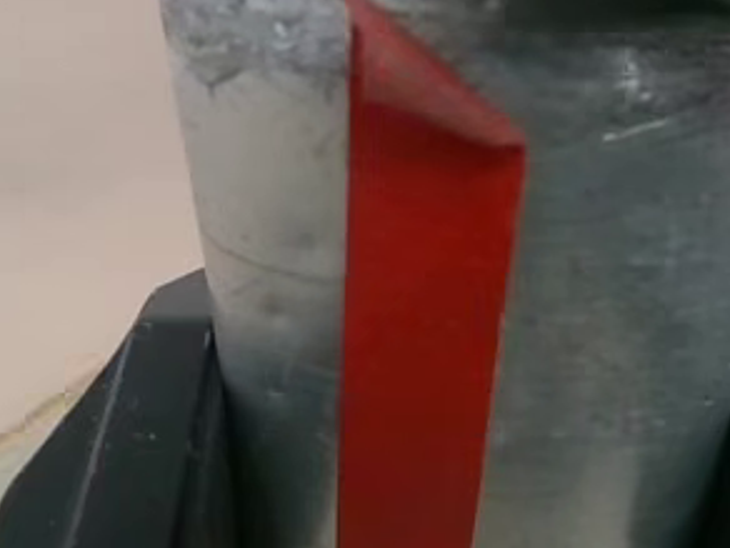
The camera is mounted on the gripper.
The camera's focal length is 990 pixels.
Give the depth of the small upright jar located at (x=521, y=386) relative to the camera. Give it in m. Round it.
0.06 metres
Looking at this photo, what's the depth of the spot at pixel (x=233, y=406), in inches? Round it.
3 inches
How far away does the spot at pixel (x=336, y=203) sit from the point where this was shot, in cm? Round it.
6 centimetres
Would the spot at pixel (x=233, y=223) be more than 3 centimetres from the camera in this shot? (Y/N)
Y
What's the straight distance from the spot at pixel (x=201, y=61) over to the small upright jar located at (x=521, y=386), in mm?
28 millimetres
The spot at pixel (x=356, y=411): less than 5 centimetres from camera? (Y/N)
N
